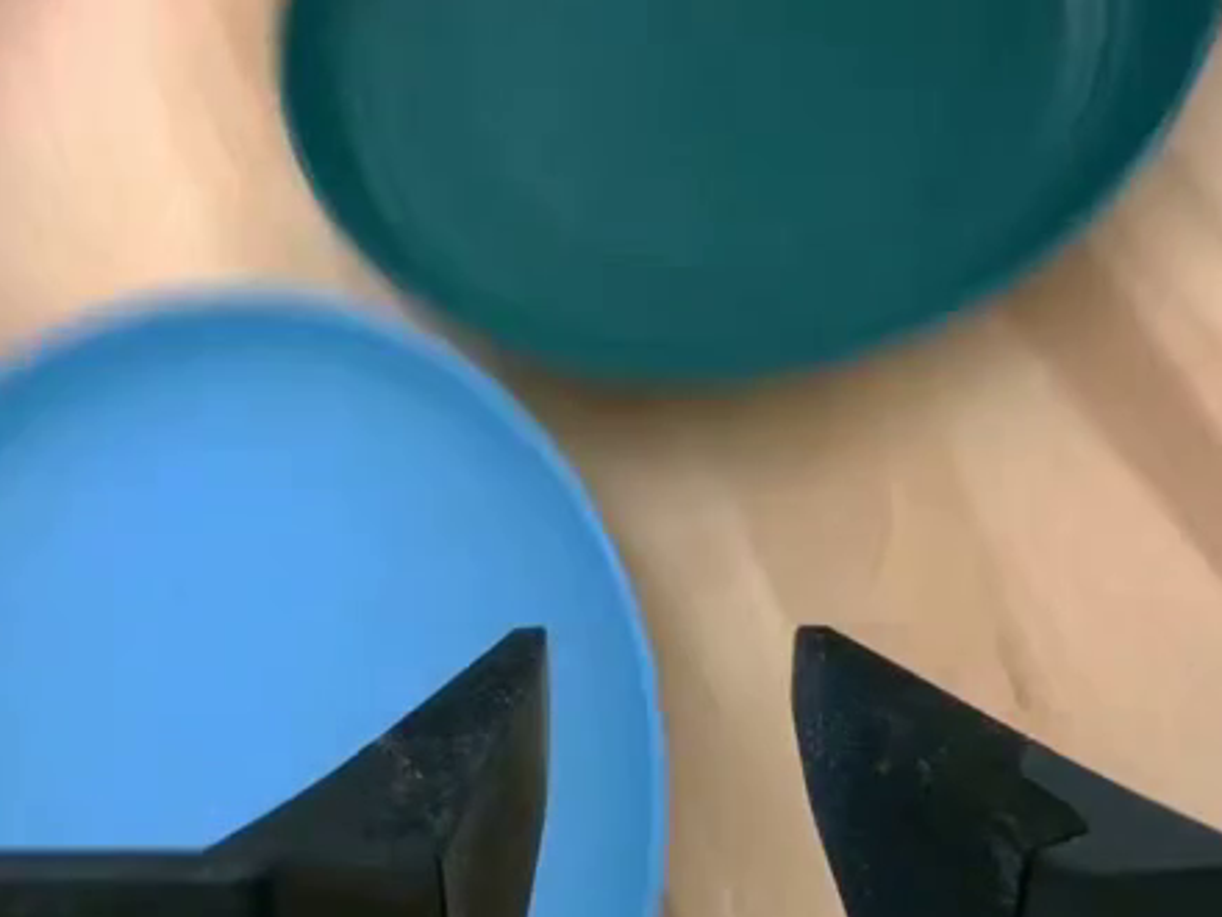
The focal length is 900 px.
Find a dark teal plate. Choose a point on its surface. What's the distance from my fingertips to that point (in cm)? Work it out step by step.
Where the fingertips would meet: at (687, 661), depth ≈ 10.9 cm
Dark teal plate: at (742, 168), depth ≈ 20.5 cm
Forward = object depth - fingertip depth = 20.5 - 10.9 = 9.6 cm
Right of the fingertips ≈ 2.2 cm
Down from the fingertips ≈ -9.6 cm
Distance = sqrt(forward^2 + right^2 + down^2) = sqrt(9.6^2 + 2.2^2 + (-9.6)^2) = 13.8 cm
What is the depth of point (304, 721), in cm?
19.6
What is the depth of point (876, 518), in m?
0.187
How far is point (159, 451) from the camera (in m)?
0.214
